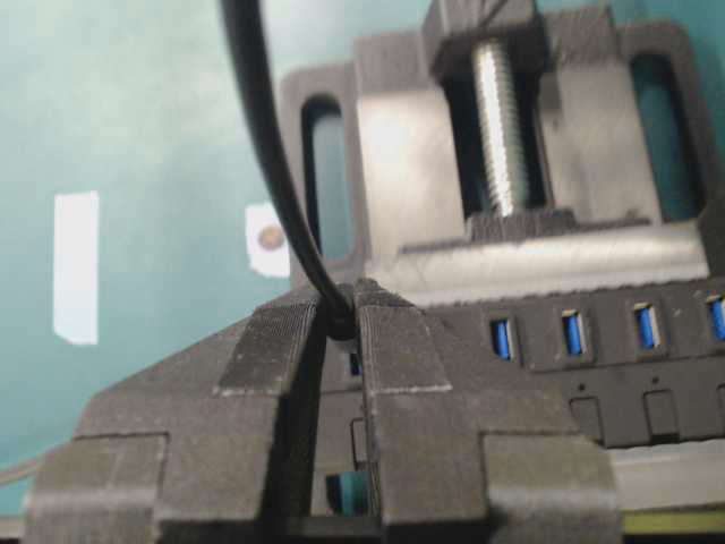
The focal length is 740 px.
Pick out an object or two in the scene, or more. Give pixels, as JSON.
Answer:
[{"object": "USB", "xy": [337, 319]}]

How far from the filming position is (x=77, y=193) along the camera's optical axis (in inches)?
11.95

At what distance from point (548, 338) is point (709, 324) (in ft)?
0.149

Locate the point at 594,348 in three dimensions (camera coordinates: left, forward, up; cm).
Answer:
(-6.8, 21.1, -1.9)

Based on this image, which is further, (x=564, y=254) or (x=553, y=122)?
(x=553, y=122)

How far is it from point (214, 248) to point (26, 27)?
0.459 feet

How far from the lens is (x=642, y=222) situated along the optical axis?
0.225 meters

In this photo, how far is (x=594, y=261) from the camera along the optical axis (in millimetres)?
219

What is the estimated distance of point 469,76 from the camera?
0.270m

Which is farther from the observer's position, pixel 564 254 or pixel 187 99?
pixel 187 99

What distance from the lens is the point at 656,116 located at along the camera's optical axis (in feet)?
0.946

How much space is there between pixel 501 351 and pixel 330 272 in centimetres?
8.1

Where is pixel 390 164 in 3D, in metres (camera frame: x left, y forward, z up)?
(-0.011, 0.261, 0.041)

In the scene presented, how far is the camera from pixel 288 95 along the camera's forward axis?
11.70 inches

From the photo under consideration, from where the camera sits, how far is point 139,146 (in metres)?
0.306

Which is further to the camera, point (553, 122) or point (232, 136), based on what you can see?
point (232, 136)

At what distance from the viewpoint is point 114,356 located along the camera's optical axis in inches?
11.16

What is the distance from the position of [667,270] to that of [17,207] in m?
0.250
